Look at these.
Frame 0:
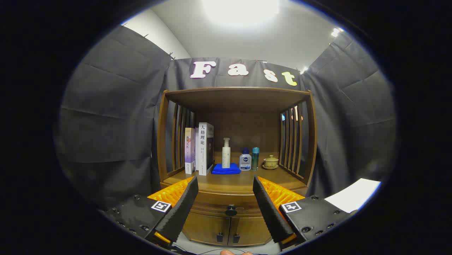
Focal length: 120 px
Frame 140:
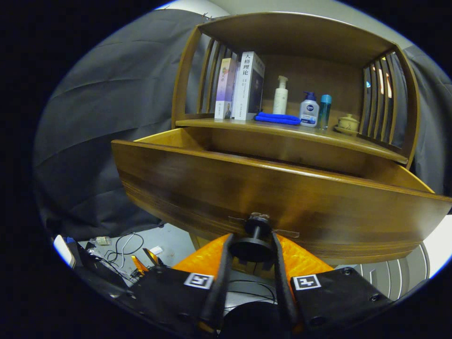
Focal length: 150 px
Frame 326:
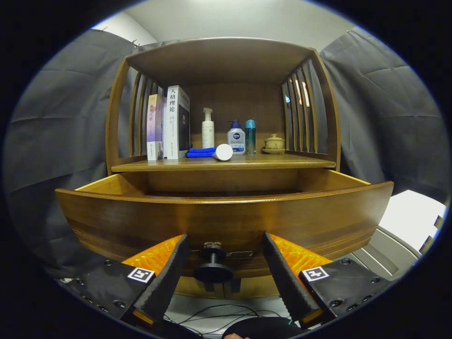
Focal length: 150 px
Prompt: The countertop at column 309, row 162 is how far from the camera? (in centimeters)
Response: 29.2

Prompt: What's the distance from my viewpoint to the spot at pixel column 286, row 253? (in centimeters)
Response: 9.7

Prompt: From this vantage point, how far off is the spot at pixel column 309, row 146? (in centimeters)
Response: 43.2

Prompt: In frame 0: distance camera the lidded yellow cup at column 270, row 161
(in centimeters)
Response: 60.2

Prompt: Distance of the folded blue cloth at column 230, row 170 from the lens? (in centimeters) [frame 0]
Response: 56.0

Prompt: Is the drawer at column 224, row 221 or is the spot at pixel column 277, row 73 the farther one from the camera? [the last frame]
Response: spot at pixel column 277, row 73

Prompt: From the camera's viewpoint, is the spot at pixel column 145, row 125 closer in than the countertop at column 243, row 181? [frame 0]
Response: No.

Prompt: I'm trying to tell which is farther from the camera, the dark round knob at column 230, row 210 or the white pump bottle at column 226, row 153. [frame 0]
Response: white pump bottle

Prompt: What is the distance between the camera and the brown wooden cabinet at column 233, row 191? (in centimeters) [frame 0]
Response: 36.2

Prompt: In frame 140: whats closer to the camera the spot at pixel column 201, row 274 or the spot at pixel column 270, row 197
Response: spot at pixel column 201, row 274

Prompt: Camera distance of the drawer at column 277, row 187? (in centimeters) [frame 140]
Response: 11.4

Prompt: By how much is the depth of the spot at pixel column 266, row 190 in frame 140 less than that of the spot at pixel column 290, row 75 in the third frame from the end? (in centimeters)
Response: 97.7

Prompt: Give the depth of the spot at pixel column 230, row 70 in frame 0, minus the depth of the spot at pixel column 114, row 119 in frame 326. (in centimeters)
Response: 75.7

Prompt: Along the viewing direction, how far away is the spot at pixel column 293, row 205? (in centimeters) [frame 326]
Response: 13.3

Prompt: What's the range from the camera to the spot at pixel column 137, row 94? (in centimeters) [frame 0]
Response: 70.1

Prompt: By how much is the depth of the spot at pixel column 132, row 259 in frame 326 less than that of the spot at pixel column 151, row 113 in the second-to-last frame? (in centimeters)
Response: 70.9

